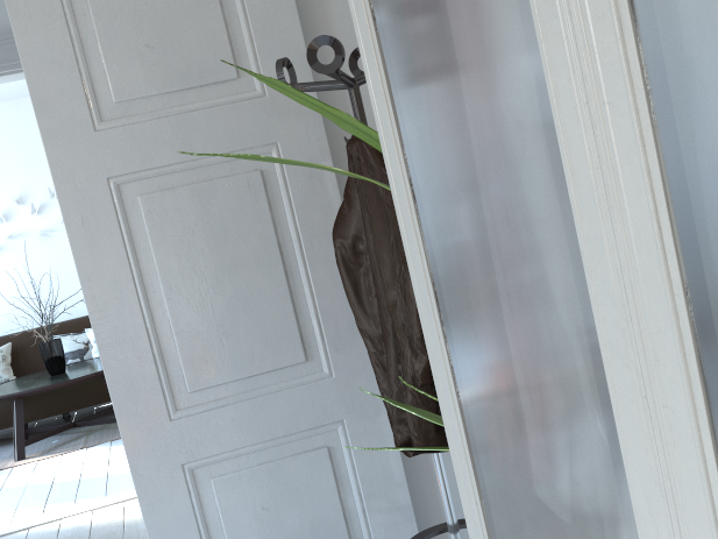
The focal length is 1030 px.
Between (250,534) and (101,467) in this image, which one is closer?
(250,534)

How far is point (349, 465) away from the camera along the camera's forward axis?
263 cm

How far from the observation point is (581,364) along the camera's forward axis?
122 inches

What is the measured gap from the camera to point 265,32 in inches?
101

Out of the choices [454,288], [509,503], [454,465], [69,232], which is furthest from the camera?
[454,288]

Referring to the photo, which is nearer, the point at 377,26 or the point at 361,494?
the point at 361,494

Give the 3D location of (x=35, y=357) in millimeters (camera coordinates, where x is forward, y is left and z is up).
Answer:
(8996, 2799, -769)

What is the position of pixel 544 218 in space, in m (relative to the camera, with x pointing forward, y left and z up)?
(3.20, -0.58, 0.16)

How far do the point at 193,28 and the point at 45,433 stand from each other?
5.93 metres

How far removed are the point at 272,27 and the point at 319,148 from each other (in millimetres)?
313

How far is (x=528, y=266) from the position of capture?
10.6 feet

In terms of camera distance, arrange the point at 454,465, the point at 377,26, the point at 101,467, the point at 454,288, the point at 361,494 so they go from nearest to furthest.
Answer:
the point at 454,465 → the point at 361,494 → the point at 454,288 → the point at 377,26 → the point at 101,467

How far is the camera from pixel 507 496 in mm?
3246

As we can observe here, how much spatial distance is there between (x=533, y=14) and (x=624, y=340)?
207 mm

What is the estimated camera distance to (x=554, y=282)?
317cm

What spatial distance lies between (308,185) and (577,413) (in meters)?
1.11

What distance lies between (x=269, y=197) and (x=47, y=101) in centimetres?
56

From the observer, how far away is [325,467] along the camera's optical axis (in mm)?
2618

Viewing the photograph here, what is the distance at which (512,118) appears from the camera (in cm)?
327

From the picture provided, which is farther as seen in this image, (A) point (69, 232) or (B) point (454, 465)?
(A) point (69, 232)

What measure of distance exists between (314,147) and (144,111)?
0.42 meters

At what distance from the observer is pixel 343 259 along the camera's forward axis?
2.32 metres

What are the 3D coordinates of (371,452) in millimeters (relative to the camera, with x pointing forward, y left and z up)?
(2644, -33, -472)
